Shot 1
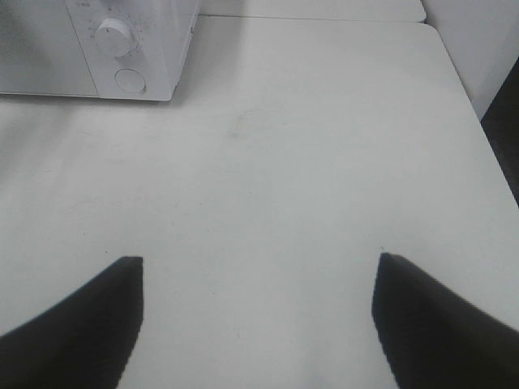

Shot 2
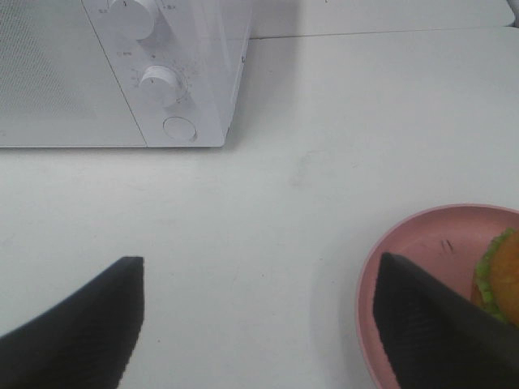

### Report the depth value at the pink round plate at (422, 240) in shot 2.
0.362 meters.

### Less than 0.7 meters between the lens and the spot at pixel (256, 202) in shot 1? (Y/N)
Y.

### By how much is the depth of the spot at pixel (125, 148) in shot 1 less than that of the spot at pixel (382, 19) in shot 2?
0.131 meters.

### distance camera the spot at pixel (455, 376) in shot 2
0.079 meters.

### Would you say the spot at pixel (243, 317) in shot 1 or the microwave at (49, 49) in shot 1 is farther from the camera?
The microwave at (49, 49) in shot 1.

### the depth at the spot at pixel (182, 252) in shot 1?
0.394 meters.

